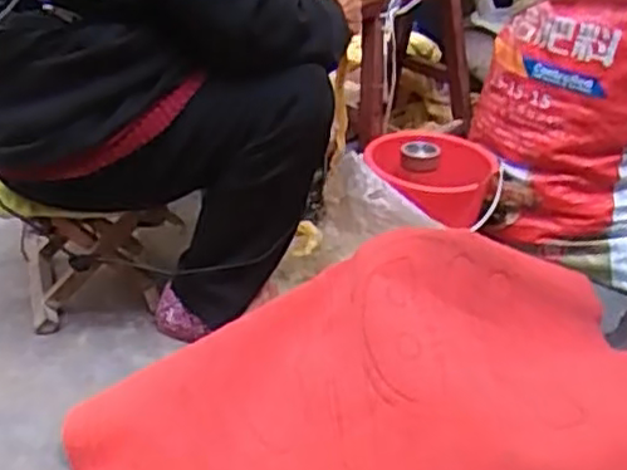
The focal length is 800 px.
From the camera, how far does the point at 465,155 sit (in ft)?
4.515

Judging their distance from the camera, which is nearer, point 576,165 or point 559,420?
point 559,420

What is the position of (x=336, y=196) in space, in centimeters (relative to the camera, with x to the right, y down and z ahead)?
(3.7, -6.3, 130.5)

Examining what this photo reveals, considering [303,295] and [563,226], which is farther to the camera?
[563,226]

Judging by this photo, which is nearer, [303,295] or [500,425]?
[500,425]

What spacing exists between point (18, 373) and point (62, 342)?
3.22 inches

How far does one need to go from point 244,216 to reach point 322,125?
6.85 inches

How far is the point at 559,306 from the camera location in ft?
3.507

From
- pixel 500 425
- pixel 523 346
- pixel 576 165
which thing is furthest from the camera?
pixel 576 165

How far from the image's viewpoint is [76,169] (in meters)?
0.994

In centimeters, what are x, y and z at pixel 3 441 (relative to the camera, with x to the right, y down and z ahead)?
(-38.3, 25.5, 98.0)

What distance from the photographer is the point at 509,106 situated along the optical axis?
1.361 m

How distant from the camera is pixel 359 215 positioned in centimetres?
127.3

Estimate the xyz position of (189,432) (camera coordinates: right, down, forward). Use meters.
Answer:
(-0.147, 0.234, 0.943)

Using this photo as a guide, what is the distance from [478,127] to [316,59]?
1.766 ft

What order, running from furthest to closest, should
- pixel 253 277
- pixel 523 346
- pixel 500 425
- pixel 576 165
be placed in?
pixel 576 165 → pixel 253 277 → pixel 523 346 → pixel 500 425

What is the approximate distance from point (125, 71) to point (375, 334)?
0.443 metres

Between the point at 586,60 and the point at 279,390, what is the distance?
0.741 meters

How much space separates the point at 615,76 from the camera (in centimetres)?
126.7

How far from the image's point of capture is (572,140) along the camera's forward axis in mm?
1333

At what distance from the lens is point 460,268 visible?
1021 mm

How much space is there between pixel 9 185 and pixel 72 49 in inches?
7.97

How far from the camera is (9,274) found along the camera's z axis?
1.295 metres
